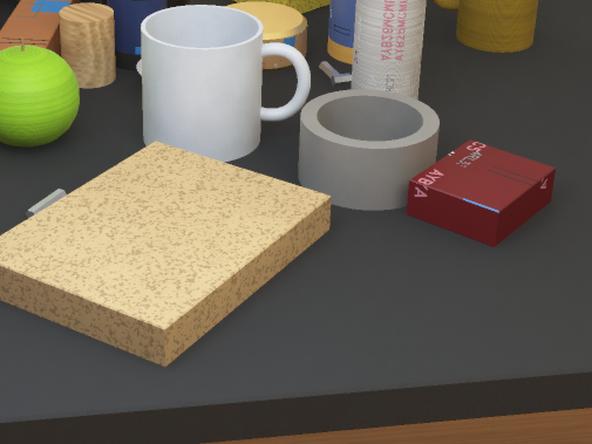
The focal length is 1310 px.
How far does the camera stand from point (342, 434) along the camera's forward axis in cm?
202.8

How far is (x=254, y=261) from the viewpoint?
0.80 m

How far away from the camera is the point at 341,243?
2.863 ft

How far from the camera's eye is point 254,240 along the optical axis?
0.82 m

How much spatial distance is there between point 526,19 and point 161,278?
529 mm

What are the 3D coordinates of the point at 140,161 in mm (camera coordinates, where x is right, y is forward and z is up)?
(-108, 907, 42)

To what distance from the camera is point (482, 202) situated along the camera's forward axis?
87.0cm

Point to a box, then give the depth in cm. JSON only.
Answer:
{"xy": [481, 192], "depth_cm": 88.2}

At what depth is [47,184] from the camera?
929 millimetres

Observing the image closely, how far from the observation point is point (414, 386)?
0.74 meters

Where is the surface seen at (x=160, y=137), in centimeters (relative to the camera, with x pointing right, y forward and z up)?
(-10.0, 96.5, 6.2)

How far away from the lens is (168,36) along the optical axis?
995 mm
